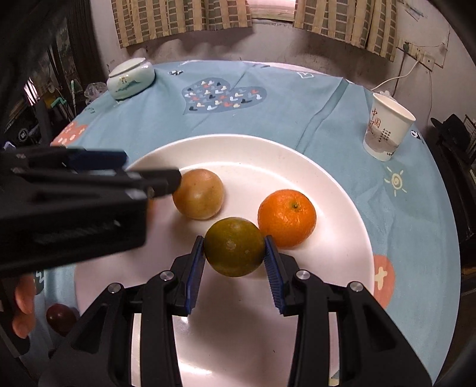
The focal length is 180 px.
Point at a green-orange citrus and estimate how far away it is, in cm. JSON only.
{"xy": [234, 246], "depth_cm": 10.0}
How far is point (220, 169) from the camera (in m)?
0.187
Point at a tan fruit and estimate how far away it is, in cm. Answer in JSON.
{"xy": [198, 193], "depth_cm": 14.6}
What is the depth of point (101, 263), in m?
0.132
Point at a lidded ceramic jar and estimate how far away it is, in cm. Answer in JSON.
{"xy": [131, 77], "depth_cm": 32.3}
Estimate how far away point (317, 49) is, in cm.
60.6
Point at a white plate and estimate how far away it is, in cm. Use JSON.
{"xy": [336, 190], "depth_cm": 14.5}
